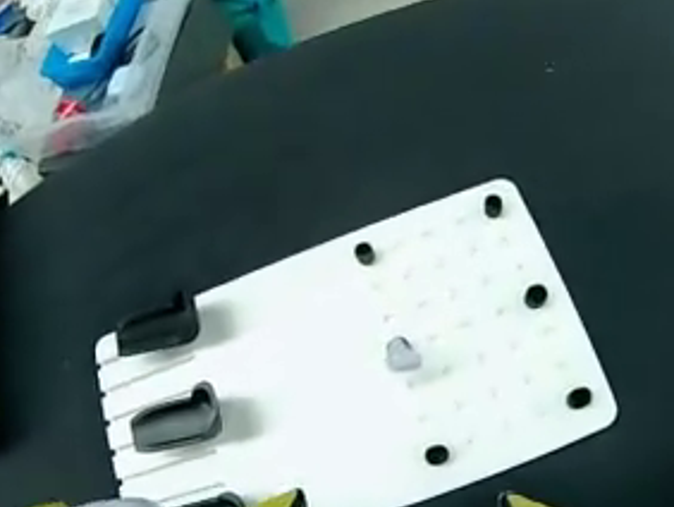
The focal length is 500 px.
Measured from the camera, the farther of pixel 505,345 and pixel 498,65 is pixel 498,65.
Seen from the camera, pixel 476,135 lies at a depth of 32.4 cm.
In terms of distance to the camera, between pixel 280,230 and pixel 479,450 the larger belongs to pixel 280,230.
